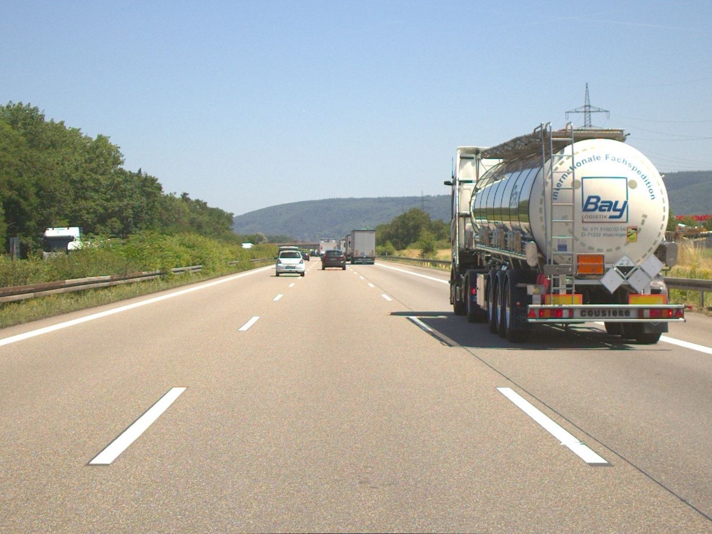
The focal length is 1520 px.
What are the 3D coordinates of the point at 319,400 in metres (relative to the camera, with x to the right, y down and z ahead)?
(-0.37, 1.34, 15.43)

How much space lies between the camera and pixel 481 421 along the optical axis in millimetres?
13598

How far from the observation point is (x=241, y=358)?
829 inches

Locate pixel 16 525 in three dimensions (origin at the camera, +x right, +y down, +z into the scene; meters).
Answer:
(-1.90, 1.43, 8.51)

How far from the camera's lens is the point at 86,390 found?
16508mm

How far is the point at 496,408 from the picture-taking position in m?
14.7

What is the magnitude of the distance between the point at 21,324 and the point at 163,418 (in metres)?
16.4

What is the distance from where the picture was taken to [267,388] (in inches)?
658

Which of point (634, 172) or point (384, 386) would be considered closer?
point (384, 386)

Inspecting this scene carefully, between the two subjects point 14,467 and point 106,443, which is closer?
point 14,467

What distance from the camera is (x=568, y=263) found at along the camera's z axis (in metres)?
23.6

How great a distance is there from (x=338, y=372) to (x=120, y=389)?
3.38 m

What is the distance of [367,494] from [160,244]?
49.3m

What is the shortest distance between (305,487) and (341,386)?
23.3ft

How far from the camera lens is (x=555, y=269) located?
964 inches

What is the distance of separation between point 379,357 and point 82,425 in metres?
8.44

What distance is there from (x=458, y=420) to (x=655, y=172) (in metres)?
9.53

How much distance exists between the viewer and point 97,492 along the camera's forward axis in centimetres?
956

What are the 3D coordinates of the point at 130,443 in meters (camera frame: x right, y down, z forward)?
(-1.78, 1.38, 12.00)

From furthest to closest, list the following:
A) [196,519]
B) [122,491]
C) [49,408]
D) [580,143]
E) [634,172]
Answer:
1. [580,143]
2. [634,172]
3. [49,408]
4. [122,491]
5. [196,519]

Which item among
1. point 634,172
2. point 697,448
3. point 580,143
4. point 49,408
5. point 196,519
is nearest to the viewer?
point 196,519

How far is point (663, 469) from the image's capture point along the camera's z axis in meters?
10.6
